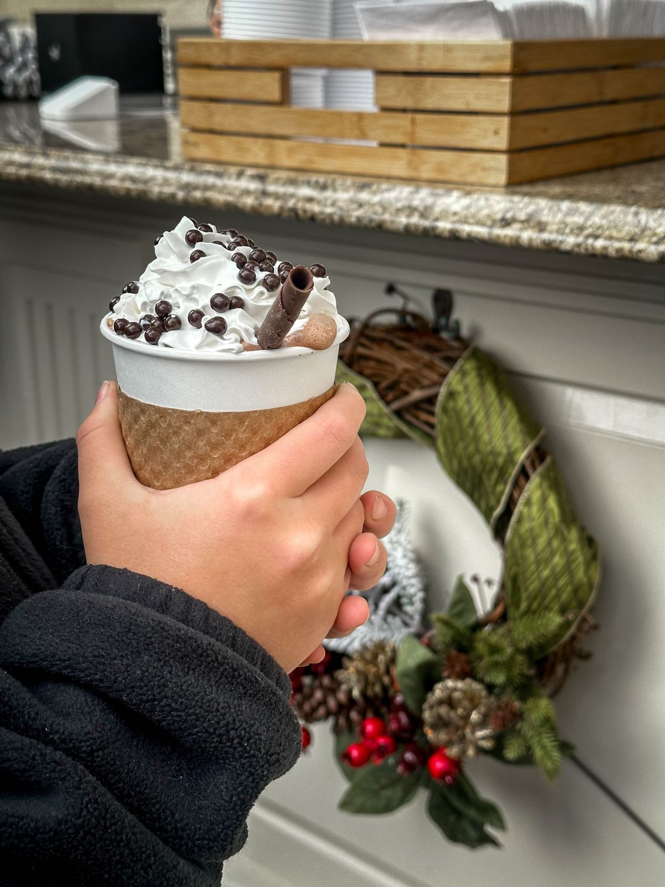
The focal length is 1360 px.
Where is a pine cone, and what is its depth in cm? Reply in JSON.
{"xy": [459, 717], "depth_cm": 102.6}
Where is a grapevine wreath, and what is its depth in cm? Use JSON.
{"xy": [459, 651], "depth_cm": 106.0}
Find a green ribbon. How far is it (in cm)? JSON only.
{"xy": [491, 477], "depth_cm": 101.2}
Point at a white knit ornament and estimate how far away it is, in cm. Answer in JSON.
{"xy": [391, 594], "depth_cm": 112.0}
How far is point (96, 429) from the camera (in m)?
0.730
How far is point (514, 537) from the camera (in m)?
0.999
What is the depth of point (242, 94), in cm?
104.1
